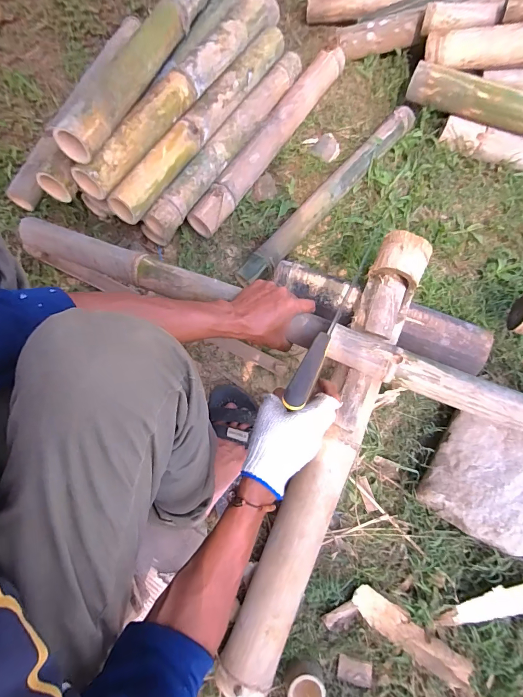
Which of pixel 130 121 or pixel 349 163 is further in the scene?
pixel 349 163

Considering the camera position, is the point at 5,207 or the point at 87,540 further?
the point at 5,207

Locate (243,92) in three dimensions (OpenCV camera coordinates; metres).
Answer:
(-0.036, -0.557, 0.902)

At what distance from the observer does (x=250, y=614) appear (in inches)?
19.71

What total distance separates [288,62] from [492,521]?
3.696 feet

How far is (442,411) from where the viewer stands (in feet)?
2.28

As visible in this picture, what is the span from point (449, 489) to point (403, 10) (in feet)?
3.83

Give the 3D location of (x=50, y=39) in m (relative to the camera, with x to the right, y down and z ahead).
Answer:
(-0.575, -0.821, 1.137)

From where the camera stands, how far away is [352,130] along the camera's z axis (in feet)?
3.31

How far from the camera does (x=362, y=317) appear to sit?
2.100ft

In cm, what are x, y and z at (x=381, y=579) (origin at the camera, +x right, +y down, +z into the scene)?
(21.7, 42.0, 57.3)

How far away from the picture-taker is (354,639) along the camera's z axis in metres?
0.54

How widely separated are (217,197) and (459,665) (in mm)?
992

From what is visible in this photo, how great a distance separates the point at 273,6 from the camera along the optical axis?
1.02 metres

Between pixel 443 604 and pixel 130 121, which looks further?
pixel 130 121

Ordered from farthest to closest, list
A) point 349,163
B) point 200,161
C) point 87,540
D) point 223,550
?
point 349,163, point 200,161, point 223,550, point 87,540

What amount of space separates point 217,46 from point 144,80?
0.699 ft

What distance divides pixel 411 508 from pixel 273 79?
3.357 feet

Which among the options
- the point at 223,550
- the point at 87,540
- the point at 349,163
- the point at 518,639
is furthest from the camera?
the point at 349,163

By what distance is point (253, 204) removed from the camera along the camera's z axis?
91.6 centimetres

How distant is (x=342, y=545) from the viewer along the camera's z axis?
614 millimetres

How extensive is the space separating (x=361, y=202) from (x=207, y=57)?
0.43 metres

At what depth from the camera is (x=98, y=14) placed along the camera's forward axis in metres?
1.18
